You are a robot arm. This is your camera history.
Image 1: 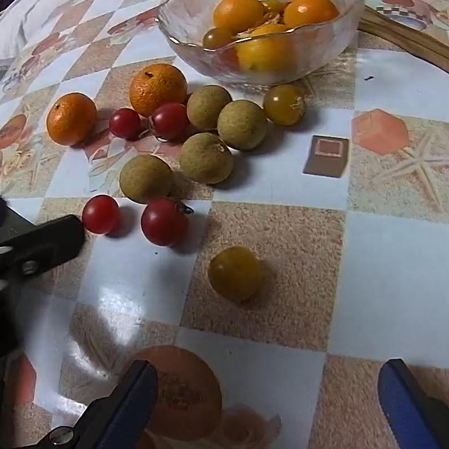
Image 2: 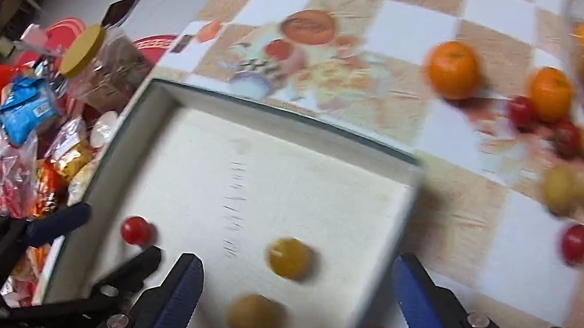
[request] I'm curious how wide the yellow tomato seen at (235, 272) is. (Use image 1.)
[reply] Approx. 2.1 centimeters.
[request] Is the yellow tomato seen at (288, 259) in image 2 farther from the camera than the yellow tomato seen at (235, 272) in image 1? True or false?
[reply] True.
